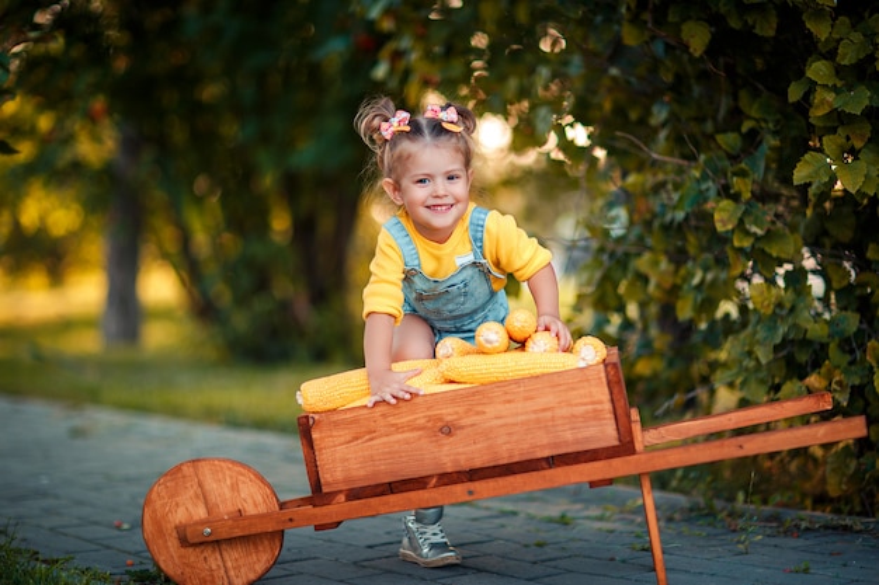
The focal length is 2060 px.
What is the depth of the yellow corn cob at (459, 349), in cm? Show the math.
Endpoints: (435, 355), (476, 348)
Actual span ~ 14.3 cm
Span in pixels = sqrt((476 - 435)**2 + (355 - 348)**2) = 42 px
Distance = focal length * actual span / span in pixels = 2060 * 14.3 / 42 = 701.4 cm
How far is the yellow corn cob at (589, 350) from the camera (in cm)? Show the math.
Endpoints: (570, 350), (607, 350)
Actual span ~ 11.1 cm
Span in pixels = 607 - 570 = 37 px
Distance = focal length * actual span / span in pixels = 2060 * 11.1 / 37 = 618.0 cm
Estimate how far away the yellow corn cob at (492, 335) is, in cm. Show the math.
Endpoints: (474, 341), (510, 341)
Actual span ~ 11.4 cm
Span in pixels = 510 - 474 = 36 px
Distance = focal length * actual span / span in pixels = 2060 * 11.4 / 36 = 652.3 cm
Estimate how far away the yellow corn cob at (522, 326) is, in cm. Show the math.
Endpoints: (520, 308), (520, 343)
Actual span ~ 11.4 cm
Span in pixels = 343 - 308 = 35 px
Distance = focal length * actual span / span in pixels = 2060 * 11.4 / 35 = 671.0 cm
